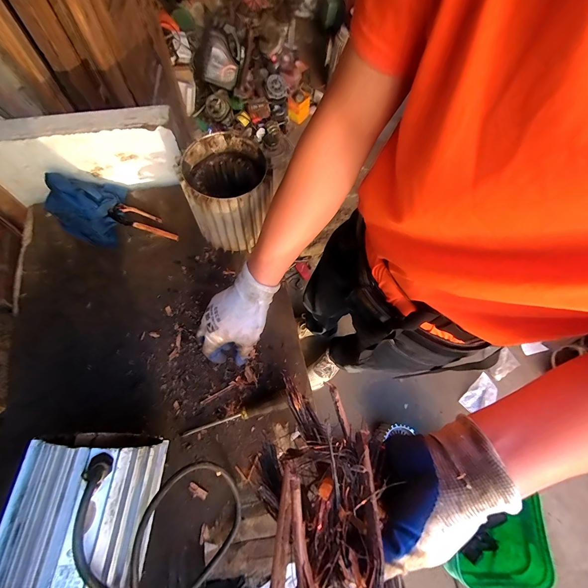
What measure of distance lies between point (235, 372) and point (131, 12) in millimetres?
881

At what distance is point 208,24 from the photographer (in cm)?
105.1

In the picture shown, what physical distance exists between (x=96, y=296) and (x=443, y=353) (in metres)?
0.595

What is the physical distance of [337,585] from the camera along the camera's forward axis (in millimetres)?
174

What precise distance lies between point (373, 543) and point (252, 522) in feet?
0.905

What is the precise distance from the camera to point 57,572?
0.858ft

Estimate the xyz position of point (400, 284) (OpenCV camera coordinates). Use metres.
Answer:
(0.139, -0.012, 0.371)

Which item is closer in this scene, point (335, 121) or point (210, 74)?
point (335, 121)

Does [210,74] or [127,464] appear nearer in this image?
[127,464]

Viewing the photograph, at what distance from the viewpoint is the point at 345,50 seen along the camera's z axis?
27.5cm

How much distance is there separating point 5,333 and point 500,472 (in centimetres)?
85.9

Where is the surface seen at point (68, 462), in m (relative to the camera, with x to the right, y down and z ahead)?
(-0.231, 0.173, 0.292)

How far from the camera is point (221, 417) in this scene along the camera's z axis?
450 millimetres

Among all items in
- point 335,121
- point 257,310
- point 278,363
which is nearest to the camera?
point 335,121

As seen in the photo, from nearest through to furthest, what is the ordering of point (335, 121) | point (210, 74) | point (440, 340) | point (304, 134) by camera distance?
point (335, 121), point (304, 134), point (440, 340), point (210, 74)

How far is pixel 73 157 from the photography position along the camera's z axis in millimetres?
512

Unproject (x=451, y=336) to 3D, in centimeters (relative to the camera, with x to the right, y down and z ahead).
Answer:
(22.6, 6.1, 40.8)

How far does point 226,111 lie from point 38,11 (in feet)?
2.736

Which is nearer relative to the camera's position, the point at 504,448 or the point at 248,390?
the point at 504,448

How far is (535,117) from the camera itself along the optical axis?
15.9cm

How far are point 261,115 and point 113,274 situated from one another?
44.69 inches

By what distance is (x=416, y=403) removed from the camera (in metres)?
1.264

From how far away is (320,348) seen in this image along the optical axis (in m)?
1.295
